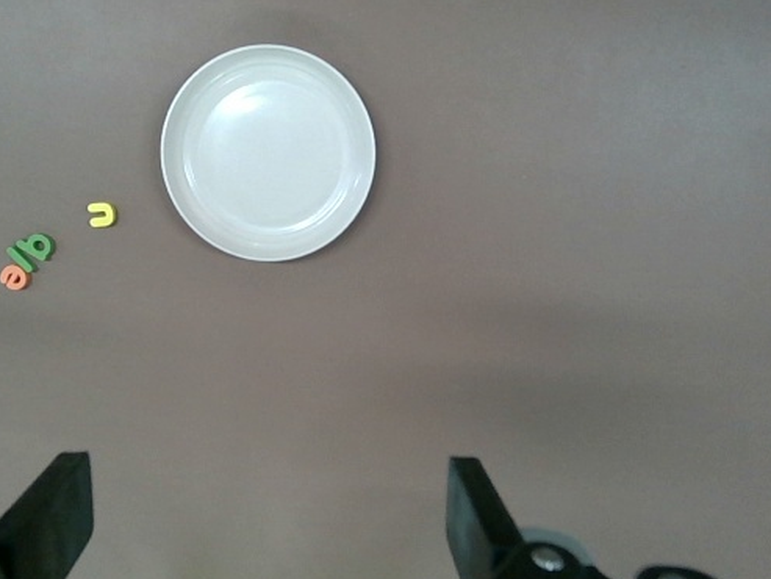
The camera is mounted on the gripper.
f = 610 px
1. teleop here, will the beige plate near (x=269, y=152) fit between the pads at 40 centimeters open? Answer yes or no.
yes
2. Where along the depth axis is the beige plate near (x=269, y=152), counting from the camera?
Estimated at 57.9 centimeters.
